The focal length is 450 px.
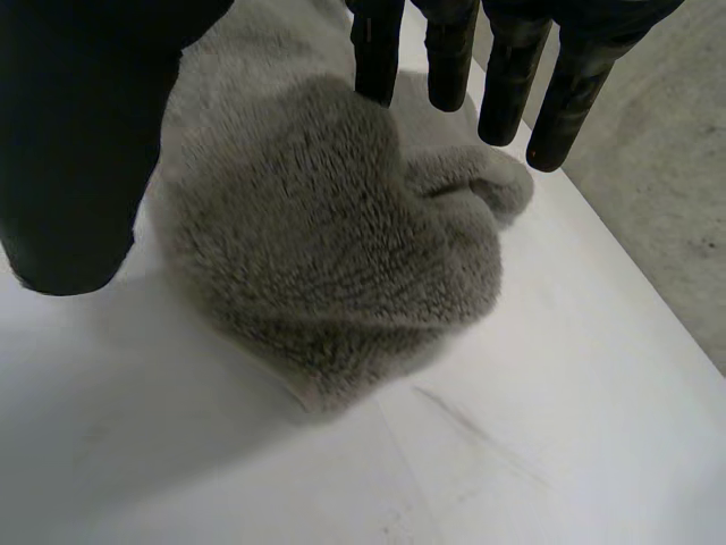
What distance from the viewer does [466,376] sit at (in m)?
0.207

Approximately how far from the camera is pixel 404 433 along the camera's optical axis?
16.4 cm

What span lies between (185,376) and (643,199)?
618 mm

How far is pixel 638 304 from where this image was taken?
1.519ft

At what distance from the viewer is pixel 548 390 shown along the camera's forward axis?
0.803 ft

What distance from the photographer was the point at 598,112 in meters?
0.598

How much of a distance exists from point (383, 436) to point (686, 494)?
241 mm

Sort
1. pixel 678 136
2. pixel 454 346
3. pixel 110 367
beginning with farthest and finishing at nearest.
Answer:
pixel 678 136, pixel 454 346, pixel 110 367

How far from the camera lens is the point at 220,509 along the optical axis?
0.112m

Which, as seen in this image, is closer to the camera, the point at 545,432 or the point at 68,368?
the point at 68,368

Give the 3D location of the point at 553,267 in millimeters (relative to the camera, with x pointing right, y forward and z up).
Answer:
(159, 365, 1)

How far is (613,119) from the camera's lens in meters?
0.588

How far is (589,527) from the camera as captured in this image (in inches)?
7.78

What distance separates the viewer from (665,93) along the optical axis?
21.50 inches

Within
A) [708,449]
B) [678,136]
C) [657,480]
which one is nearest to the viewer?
[657,480]

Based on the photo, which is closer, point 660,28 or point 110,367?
point 110,367

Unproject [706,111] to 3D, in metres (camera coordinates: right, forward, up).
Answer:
(0.408, 0.521, 0.185)

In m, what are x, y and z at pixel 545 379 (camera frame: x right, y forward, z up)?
(0.104, 0.250, -0.062)

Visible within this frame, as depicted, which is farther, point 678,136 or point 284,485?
point 678,136

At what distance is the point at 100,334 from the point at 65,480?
1.49 inches

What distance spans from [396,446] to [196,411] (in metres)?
0.072

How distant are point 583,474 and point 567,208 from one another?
36.3cm

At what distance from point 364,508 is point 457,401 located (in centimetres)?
7.1
